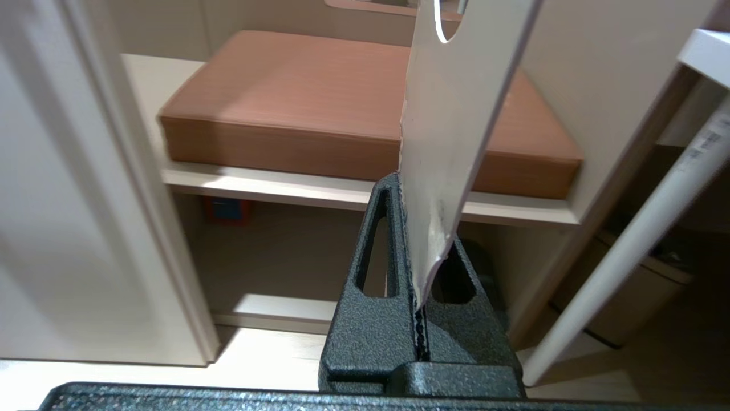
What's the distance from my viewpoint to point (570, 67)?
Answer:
About 25.7 in
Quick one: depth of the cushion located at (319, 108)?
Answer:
About 23.8 in
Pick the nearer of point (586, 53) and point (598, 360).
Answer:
Point (586, 53)
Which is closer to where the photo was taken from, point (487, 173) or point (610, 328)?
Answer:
Point (487, 173)
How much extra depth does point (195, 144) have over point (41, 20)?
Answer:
About 9.8 in
